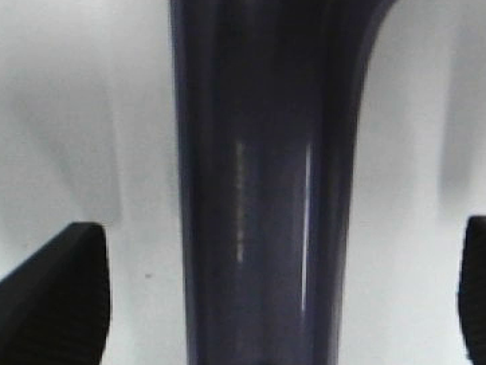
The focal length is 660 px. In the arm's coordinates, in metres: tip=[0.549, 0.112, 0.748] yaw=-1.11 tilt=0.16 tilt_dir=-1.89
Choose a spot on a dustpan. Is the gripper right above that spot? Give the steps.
Dustpan: at (257, 137)
Where the gripper would land: (270, 202)
Offset right in the picture ≈ -0.004 m
Offset up in the picture ≈ 0.015 m
Picture right, in the arm's axes = (cos(yaw), sin(yaw)) = (cos(-1.11), sin(-1.11)) = (0.445, -0.896)
Picture up, in the arm's axes = (-sin(yaw), cos(yaw)) = (0.896, 0.445)
Move = offset right × picture right + offset up × picture up = -0.004 × (0.445, -0.896) + 0.015 × (0.896, 0.445) = (0.012, 0.010) m
Target = tip + move = (0.549, 0.112) + (0.012, 0.010) = (0.561, 0.122) m
Length of the move = √(0.012² + 0.010²) = 0.016 m
Lined up (within 0.02 m)? 0.016 < 0.02, so yes
